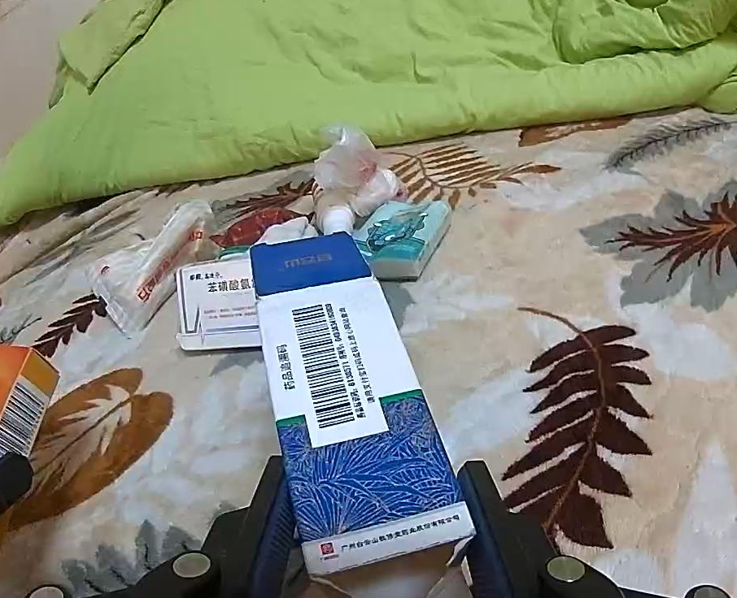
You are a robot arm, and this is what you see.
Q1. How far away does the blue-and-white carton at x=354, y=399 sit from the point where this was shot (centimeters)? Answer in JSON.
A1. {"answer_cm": 11.4}

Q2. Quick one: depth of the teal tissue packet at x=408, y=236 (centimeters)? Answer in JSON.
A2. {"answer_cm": 31.8}

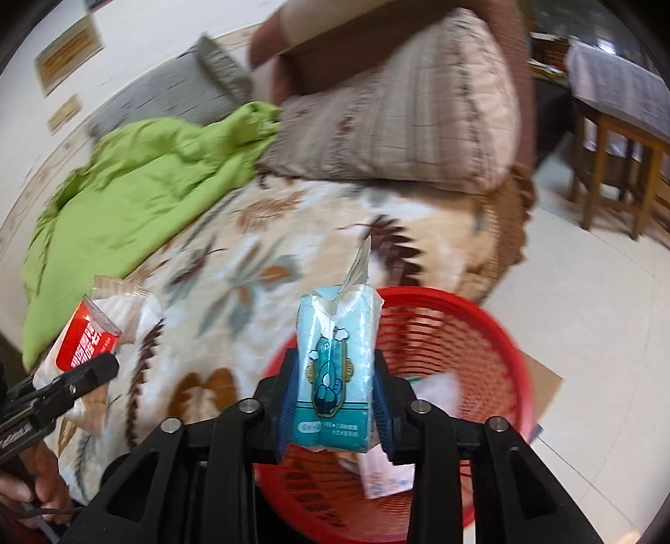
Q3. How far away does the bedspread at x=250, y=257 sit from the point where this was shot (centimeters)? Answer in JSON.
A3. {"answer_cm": 37.9}

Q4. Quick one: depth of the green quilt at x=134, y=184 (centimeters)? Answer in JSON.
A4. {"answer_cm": 62.1}

